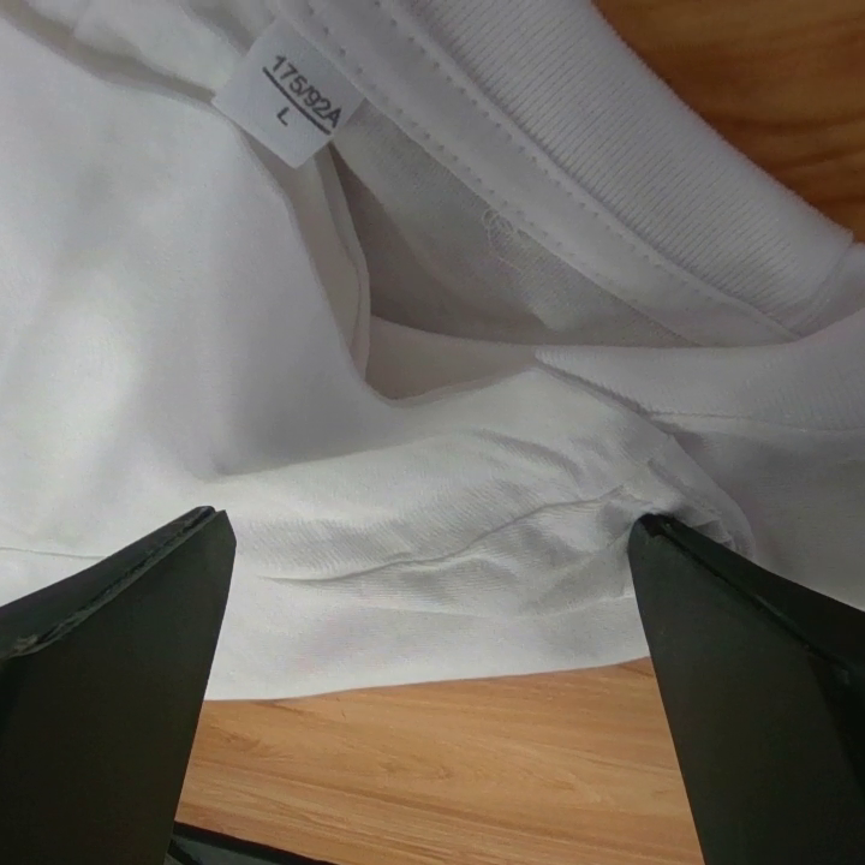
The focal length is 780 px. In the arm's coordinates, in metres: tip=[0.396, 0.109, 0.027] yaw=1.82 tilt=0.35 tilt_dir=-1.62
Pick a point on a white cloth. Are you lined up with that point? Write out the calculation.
White cloth: at (54, 326)
Spot straight below the gripper: (435, 503)
Error right in the picture ~ -0.088 m
Error up in the picture ~ 0.018 m
Picture right, in the arm's axes = (cos(yaw), sin(yaw)) = (cos(1.82), sin(1.82)) = (-0.247, 0.969)
Picture up, in the arm's axes = (-sin(yaw), cos(yaw)) = (-0.969, -0.247)
Move = error right * picture right + error up * picture up = -0.088 * (-0.247, 0.969) + 0.018 * (-0.969, -0.247) = (0.004, -0.090) m
Target = tip + move = (0.396, 0.109) + (0.004, -0.090) = (0.400, 0.019) m
Distance to move = sqrt(0.004**2 + (-0.090)**2) = 0.090 m
Lined up (within 0.02 m)? 0.090 >= 0.02, so no
